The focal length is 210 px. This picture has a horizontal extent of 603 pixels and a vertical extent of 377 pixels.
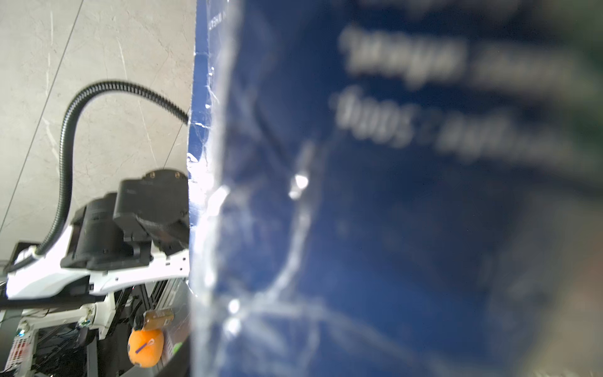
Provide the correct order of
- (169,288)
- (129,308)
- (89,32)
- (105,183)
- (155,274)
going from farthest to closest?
(129,308)
(169,288)
(105,183)
(89,32)
(155,274)

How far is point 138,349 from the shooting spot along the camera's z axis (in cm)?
63.5

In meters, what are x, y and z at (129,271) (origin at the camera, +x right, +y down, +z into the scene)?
(-0.285, 0.139, 0.379)

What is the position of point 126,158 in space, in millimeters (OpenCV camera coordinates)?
(-435, -76, 569)

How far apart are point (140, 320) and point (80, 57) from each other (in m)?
0.688

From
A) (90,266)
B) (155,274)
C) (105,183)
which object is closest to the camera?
(90,266)

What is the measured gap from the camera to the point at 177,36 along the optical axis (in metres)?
0.536

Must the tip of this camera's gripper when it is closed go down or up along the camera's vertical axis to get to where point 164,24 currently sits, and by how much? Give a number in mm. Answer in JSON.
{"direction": "up", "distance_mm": 422}

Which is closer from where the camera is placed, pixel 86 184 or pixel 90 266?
pixel 90 266

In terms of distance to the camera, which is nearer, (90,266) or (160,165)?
(90,266)

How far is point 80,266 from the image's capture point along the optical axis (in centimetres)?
23.3

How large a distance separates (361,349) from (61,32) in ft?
2.216

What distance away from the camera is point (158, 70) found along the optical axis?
1.760ft

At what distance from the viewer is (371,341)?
0.229ft

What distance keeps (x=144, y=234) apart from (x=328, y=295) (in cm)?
21.8

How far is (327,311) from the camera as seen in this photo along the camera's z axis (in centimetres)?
7.3

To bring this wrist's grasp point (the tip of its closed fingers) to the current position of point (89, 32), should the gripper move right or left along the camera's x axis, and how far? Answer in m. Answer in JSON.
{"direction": "left", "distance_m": 0.413}

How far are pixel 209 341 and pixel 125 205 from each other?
169 millimetres

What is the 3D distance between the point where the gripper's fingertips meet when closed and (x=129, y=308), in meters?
1.290

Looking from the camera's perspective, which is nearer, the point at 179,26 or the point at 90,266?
the point at 90,266

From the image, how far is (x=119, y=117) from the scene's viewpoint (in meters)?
0.526

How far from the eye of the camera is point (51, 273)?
0.284 m

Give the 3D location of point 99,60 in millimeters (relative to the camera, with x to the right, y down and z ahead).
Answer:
(-414, -264, 465)

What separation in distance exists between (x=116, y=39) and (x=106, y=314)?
1.172 meters

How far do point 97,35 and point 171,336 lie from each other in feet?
2.640

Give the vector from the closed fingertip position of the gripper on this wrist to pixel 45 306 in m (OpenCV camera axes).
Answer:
(-0.376, 0.121, 0.232)

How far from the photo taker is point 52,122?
0.456m
